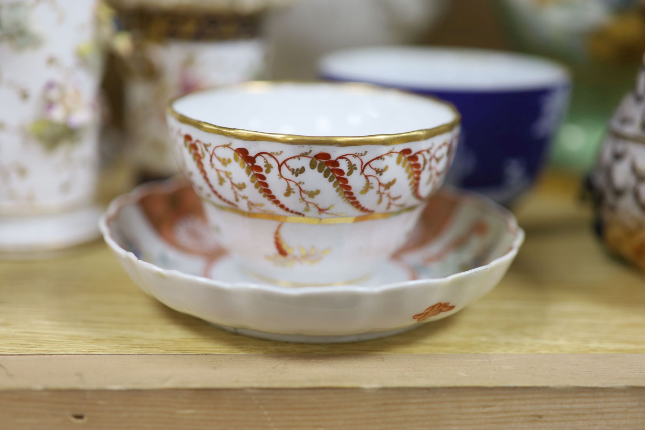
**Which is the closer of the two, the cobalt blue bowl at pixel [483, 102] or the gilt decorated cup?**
The gilt decorated cup

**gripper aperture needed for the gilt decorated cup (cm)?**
7.8 centimetres

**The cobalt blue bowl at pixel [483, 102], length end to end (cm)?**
9.1 centimetres

